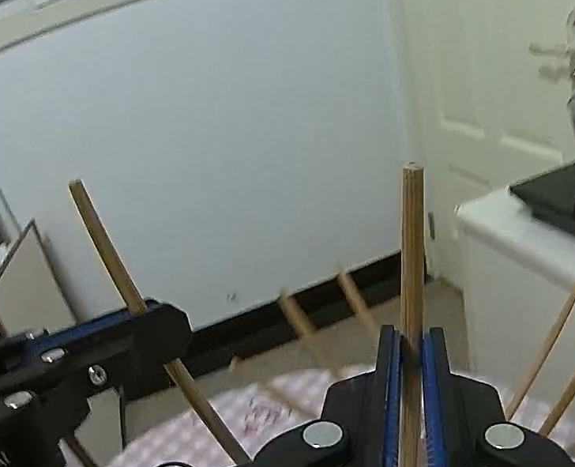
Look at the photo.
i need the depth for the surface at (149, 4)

1.40m.

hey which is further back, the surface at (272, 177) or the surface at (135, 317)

The surface at (272, 177).

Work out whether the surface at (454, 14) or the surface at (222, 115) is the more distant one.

The surface at (222, 115).

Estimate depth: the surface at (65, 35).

1.37m.

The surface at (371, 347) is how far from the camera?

1.62m.

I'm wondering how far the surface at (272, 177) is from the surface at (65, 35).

0.87m.

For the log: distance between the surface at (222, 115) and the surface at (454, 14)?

0.80m.

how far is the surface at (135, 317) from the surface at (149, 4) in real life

1.52m.

